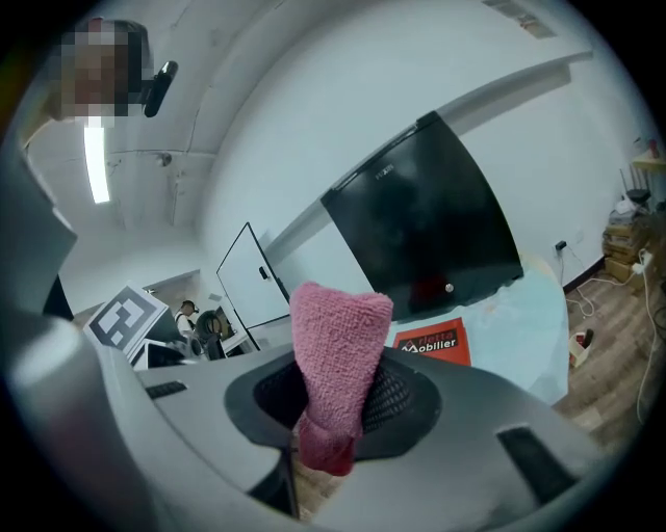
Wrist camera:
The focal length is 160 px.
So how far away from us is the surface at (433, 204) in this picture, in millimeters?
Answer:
It's roughly 321 mm from the lens.
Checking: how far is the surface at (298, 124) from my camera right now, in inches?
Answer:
The surface at (298, 124) sits about 36.5 in away.
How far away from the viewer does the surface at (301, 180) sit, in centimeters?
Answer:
Around 104.8 cm.
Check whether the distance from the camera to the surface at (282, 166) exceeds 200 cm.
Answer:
No.
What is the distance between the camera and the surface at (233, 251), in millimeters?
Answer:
Roughly 1485 mm.
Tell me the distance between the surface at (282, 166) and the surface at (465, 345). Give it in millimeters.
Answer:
It's about 1416 mm.
